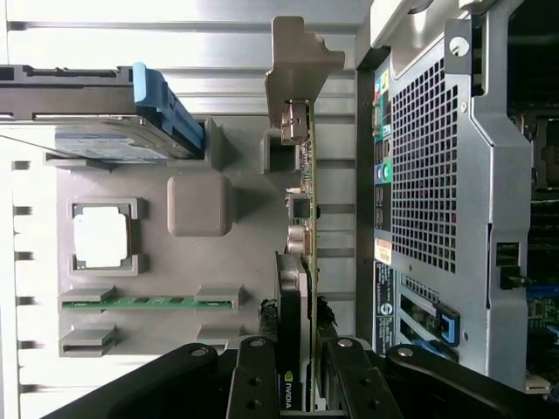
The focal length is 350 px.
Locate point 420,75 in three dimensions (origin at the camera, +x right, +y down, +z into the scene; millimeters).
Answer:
(86, -84, 207)

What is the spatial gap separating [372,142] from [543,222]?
0.537 ft

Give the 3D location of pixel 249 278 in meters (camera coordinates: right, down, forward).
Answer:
(-0.026, 0.058, 0.305)

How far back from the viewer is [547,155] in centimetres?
29.1

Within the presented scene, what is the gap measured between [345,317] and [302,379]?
18.7cm

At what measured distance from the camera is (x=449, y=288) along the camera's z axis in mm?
174

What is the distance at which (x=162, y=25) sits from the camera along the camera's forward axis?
0.982 feet

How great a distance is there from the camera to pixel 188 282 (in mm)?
302

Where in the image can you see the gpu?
(305, 219)

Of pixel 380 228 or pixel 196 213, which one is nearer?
pixel 196 213

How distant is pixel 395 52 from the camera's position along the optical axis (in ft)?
0.81

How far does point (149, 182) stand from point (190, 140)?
0.09 meters

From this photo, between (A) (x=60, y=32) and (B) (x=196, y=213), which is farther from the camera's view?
(A) (x=60, y=32)

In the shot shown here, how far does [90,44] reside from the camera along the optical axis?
0.30 meters

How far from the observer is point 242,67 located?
0.991 feet

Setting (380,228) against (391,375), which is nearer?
(391,375)

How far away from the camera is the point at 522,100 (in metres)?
0.29

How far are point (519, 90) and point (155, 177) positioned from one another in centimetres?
32.0
